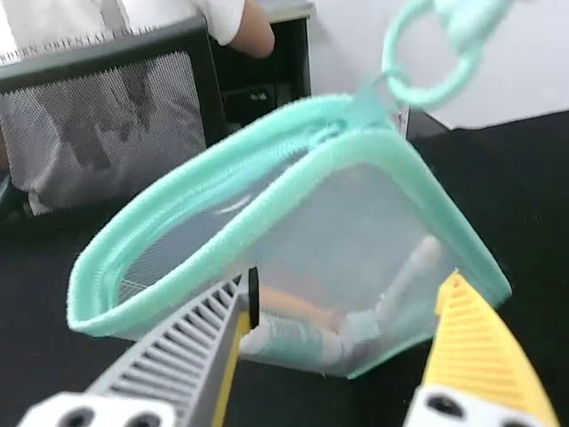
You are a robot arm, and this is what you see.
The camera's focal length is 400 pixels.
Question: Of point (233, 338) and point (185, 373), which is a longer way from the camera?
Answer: point (233, 338)

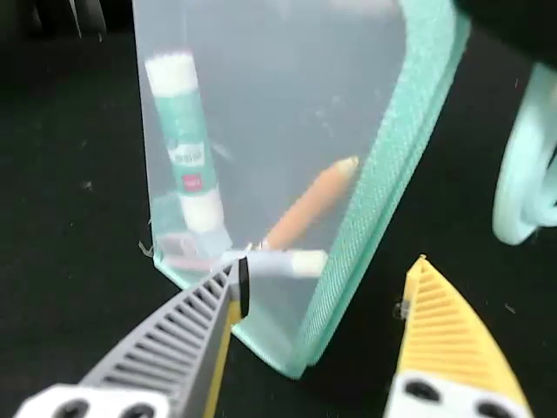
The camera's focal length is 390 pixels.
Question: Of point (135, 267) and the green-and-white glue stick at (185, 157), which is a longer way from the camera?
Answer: point (135, 267)

